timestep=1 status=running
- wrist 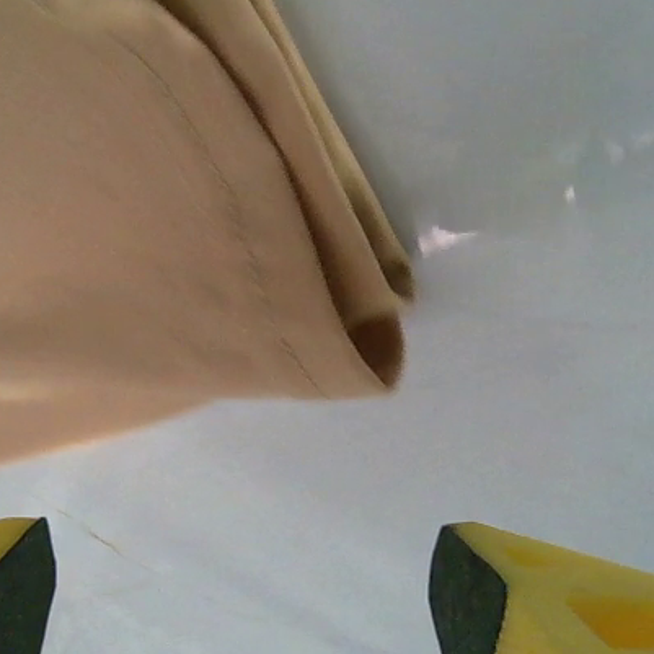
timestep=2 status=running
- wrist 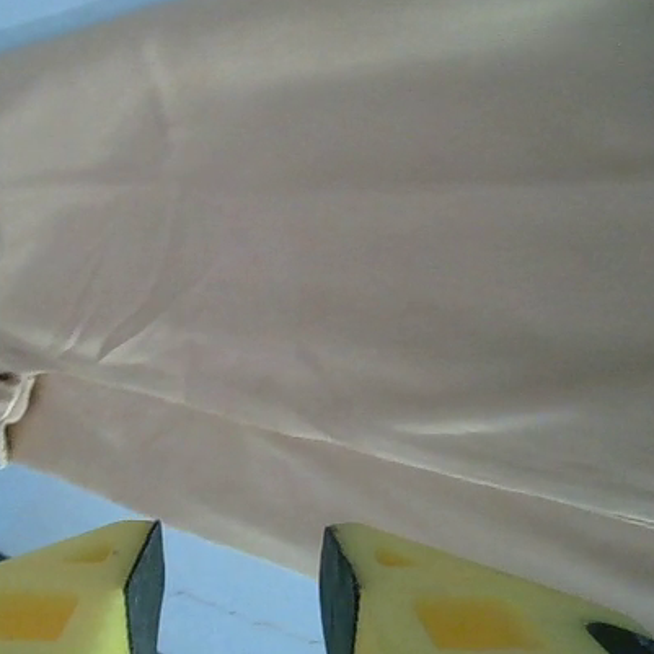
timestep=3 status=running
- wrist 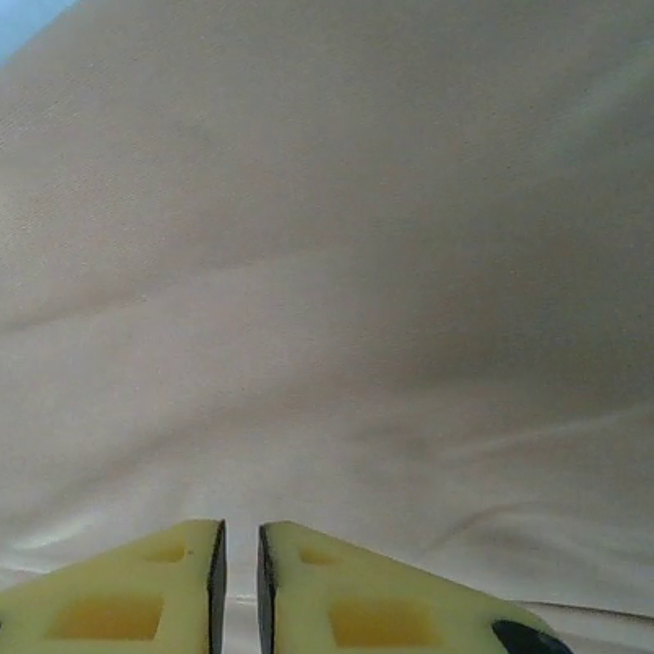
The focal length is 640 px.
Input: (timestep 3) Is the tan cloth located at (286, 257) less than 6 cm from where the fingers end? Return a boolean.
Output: true
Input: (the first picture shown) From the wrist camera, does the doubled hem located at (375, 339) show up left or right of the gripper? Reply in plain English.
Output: Aligning the TCP with the doubled hem located at (375, 339) requires a shift to the right.
